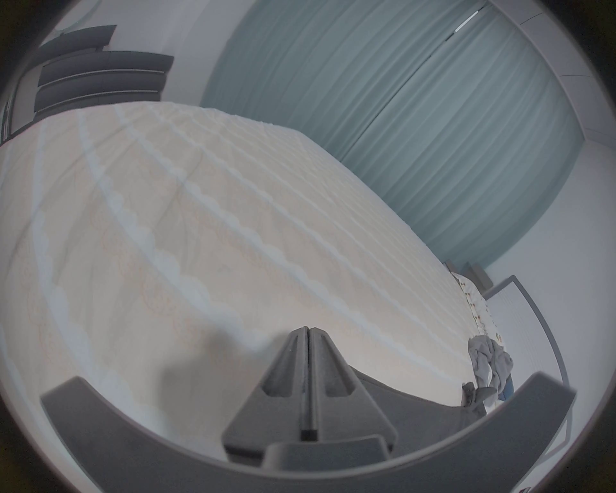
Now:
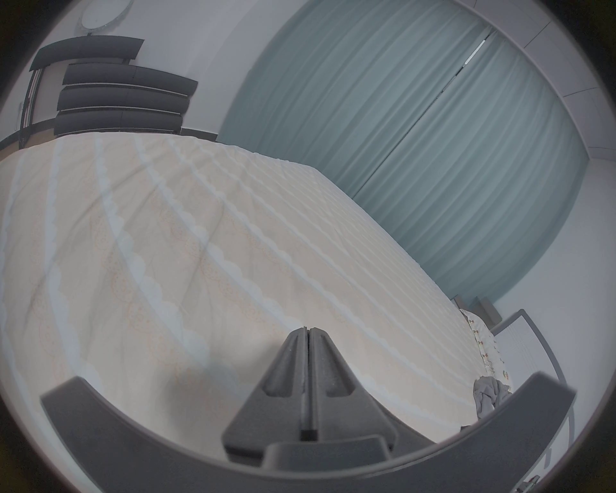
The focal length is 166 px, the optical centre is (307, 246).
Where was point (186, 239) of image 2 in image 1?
[164, 177]
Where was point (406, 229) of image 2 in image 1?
[396, 192]
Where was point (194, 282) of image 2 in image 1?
[170, 210]
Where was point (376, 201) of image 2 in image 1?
[365, 164]
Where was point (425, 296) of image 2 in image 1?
[415, 252]
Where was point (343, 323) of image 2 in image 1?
[327, 257]
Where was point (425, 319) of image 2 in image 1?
[416, 271]
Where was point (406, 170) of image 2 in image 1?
[395, 132]
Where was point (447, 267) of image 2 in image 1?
[438, 230]
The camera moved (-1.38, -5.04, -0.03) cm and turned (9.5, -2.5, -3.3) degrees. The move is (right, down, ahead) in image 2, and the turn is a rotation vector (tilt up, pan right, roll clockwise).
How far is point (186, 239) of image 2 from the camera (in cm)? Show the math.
Match in image 1: (164, 177)
Lens distortion: too large to triangulate
Depth by eye ≈ 15.3 cm
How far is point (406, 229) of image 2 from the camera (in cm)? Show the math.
Match in image 1: (396, 192)
Lens distortion: too large to triangulate
Depth by eye ≈ 119.6 cm
